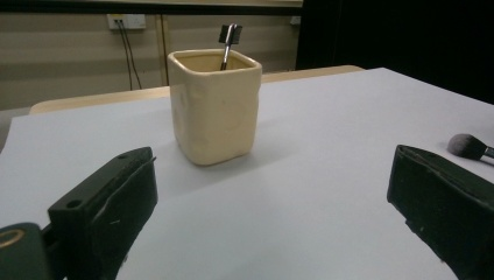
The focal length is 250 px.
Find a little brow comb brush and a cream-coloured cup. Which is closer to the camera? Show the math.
Little brow comb brush: pixel (231, 30), depth ≈ 29.4 cm
Cream-coloured cup: pixel (214, 95), depth ≈ 23.6 cm
Depths: 23.6 < 29.4
Answer: cream-coloured cup
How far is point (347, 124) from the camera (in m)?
0.402
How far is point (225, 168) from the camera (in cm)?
28.9
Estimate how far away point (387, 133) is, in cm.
38.8
